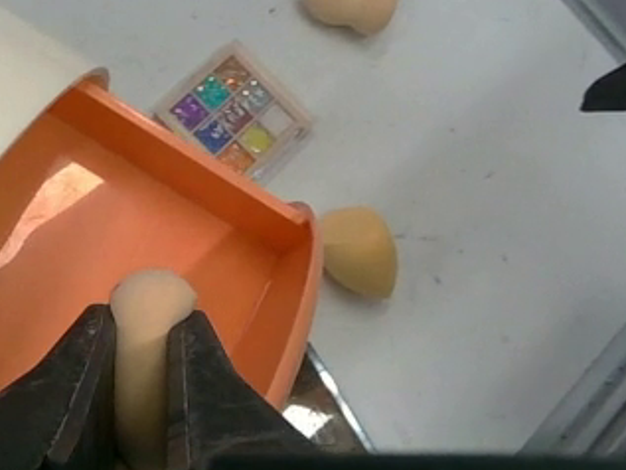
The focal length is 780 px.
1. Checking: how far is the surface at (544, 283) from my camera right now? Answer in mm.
522 millimeters
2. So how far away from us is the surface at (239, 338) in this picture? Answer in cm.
24.4 centimeters
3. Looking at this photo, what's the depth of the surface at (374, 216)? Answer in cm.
44.9 centimeters
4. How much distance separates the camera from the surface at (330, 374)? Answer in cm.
44.7 centimeters
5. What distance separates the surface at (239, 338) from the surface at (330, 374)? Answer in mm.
211 millimeters
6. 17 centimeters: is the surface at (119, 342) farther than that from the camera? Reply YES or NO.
NO
